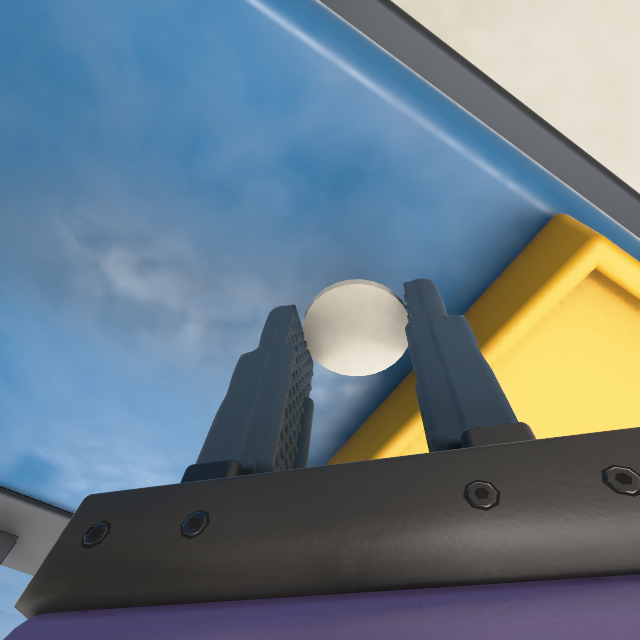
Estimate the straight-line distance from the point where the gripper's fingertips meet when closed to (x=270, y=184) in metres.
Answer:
0.071

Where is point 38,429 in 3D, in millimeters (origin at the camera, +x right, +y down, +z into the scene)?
(-178, 69, 257)

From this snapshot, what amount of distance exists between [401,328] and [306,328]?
35 millimetres

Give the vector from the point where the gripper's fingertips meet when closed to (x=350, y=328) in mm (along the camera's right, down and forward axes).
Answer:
(-2, 1, -3)

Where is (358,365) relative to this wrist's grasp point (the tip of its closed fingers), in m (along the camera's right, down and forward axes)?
(0.002, 0.016, 0.005)

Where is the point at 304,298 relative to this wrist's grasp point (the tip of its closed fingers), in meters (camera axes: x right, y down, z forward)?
(-0.021, -0.012, 0.046)

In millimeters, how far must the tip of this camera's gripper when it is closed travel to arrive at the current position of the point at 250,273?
66

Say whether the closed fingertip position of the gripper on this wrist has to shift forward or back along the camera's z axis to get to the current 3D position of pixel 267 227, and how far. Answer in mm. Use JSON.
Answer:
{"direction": "forward", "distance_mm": 29}

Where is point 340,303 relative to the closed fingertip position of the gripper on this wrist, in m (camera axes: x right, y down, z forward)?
(-0.006, -0.008, -0.008)

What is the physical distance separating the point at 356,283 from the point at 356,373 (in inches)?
1.52

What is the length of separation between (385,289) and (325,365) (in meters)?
0.039

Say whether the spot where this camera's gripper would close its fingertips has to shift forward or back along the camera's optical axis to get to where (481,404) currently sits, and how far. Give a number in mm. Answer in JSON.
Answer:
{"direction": "back", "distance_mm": 70}

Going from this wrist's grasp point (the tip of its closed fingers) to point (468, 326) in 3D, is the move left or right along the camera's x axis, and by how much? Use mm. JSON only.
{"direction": "right", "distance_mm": 26}

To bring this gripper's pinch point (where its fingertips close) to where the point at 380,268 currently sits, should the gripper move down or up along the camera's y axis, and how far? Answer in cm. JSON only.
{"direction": "up", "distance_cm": 2.6}

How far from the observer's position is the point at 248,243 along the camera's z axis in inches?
7.33

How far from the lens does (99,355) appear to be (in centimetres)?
22.4

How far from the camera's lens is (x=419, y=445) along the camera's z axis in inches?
8.77

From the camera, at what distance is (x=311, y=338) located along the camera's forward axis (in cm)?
15.3

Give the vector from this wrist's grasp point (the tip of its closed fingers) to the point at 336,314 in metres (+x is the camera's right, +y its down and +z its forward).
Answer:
(-0.007, -0.004, -0.006)

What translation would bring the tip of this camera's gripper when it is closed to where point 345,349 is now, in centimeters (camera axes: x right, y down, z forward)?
(-0.4, 0.9, 0.1)
